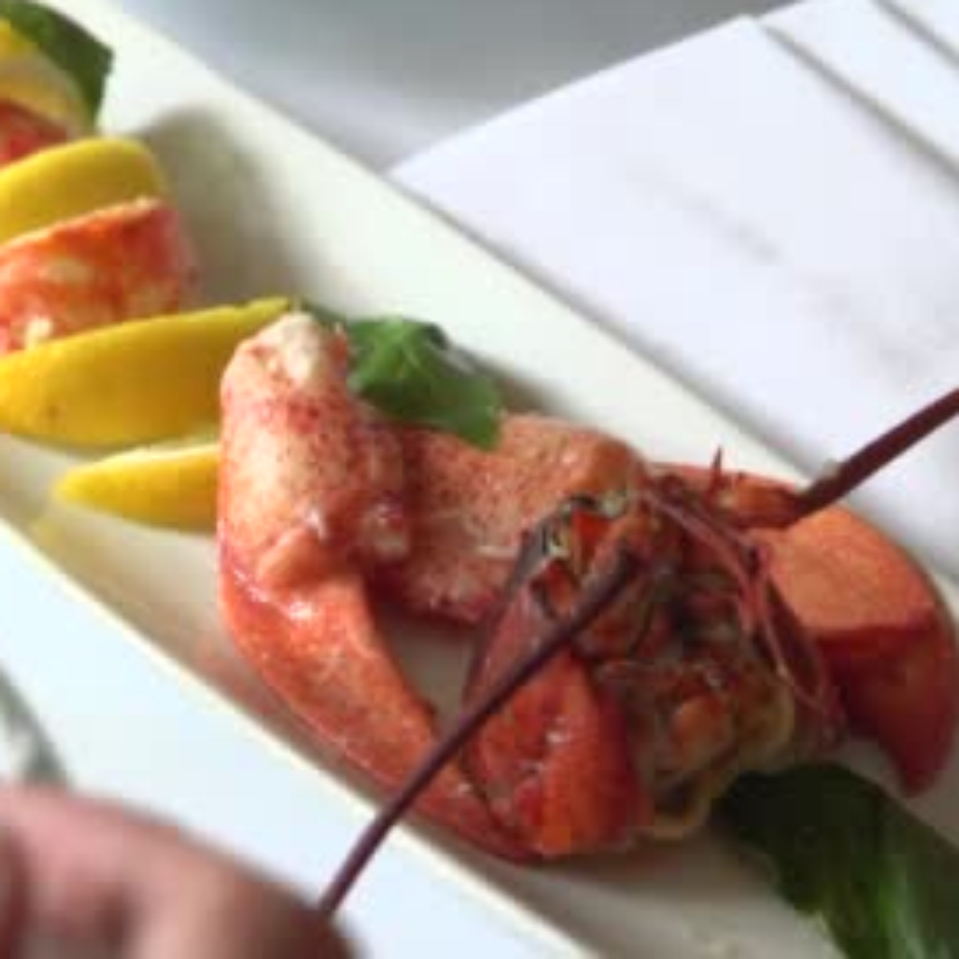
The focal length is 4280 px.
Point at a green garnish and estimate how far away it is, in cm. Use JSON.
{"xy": [418, 376], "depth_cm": 91.0}
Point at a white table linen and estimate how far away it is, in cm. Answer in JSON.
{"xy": [894, 264], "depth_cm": 99.7}
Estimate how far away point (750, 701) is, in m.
0.823
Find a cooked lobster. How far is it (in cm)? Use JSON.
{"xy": [533, 554], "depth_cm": 81.7}
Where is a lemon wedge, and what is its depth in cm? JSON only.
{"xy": [117, 379], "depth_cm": 93.7}
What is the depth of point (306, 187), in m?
1.015
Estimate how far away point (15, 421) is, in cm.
94.3
